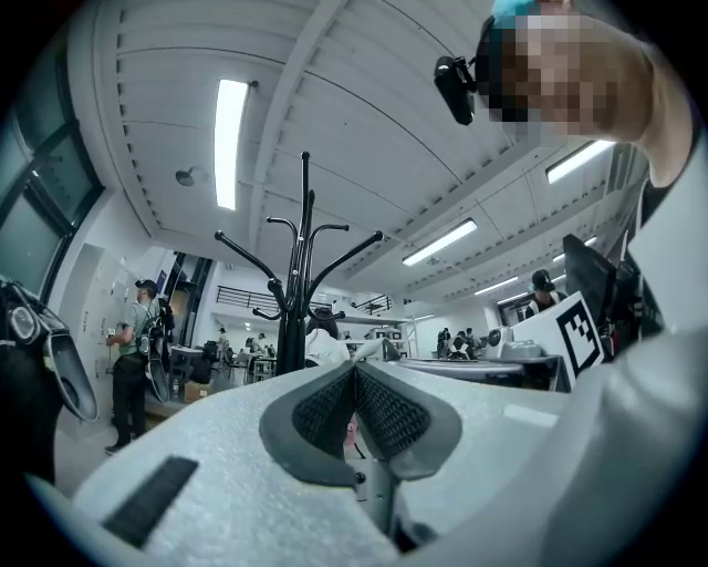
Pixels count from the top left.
> The surface at (210, 226) is how far from the camera? I need it in meters. Number only.
2.04
> What is the distance between the camera and the surface at (420, 151)? I need it in meters. Number only.
1.28
> Compared with the surface at (450, 168), is the surface at (214, 306) farther from the camera? (yes/no)
yes
> Estimate the camera's range to the surface at (287, 172). I need it in meters. Number only.
1.46
> The surface at (420, 151) is how far from the surface at (273, 327)? I need it in meters. Number only.
7.24
> When you look at this picture and think about how far things are from the camera, which would you say is nearer, the surface at (333, 237) or the surface at (273, 327)?
surface at (333, 237)
> From the surface at (333, 237), how far is the surface at (287, 172)? I need it in meters. Number only.
1.18
